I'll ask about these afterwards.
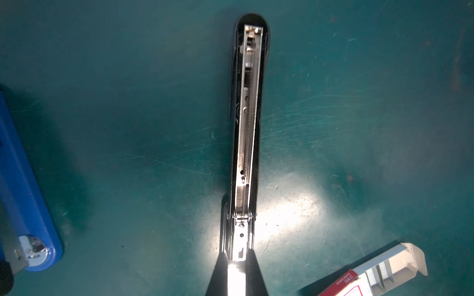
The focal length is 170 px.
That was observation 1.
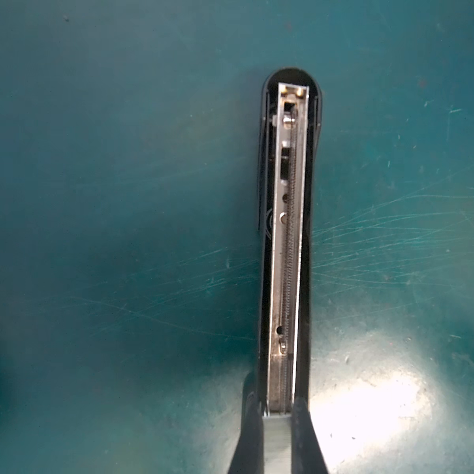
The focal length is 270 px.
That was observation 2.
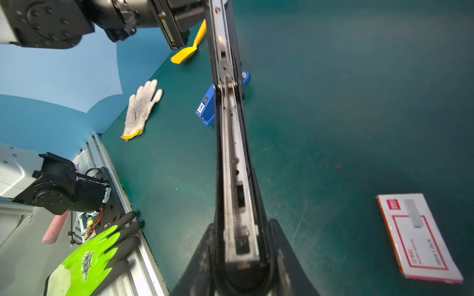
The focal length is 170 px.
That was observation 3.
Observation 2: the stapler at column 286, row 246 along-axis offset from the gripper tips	0.05 m.
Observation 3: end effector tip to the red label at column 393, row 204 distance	0.19 m.
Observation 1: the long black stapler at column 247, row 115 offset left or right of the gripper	Right by 0.01 m.
